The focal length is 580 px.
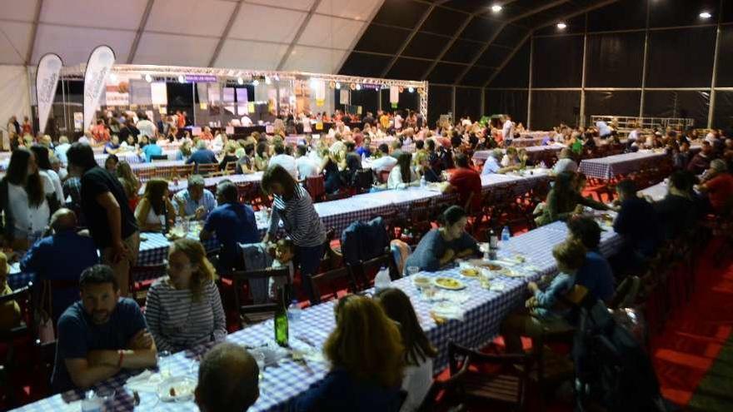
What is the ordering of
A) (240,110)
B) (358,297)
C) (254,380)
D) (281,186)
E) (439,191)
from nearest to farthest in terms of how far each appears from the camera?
(254,380)
(358,297)
(281,186)
(439,191)
(240,110)

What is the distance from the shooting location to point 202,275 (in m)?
3.39

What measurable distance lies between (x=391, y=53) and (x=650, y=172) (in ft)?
47.5

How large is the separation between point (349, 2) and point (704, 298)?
1664 cm

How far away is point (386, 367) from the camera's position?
2322 millimetres

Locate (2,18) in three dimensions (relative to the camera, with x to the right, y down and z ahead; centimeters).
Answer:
(-898, -462, 1441)

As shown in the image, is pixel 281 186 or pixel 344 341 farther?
pixel 281 186

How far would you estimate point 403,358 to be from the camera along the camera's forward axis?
104 inches

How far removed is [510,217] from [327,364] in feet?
23.8

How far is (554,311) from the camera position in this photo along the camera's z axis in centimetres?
406

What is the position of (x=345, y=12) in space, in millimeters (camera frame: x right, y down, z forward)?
(-747, -6795, 20547)

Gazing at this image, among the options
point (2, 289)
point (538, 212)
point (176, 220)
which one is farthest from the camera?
point (538, 212)

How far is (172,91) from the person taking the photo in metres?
20.9

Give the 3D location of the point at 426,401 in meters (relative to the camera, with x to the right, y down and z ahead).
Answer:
(0.26, 0.86, 2.56)

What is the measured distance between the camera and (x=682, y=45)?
23484 mm

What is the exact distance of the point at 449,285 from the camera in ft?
13.6

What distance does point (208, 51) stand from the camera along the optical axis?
62.3 feet

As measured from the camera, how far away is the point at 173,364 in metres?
2.90

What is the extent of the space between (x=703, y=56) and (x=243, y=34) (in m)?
17.7

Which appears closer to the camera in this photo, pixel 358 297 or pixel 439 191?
pixel 358 297

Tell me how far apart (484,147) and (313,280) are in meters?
14.6

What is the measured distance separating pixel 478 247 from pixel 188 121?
17.7m

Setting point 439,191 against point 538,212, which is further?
point 439,191
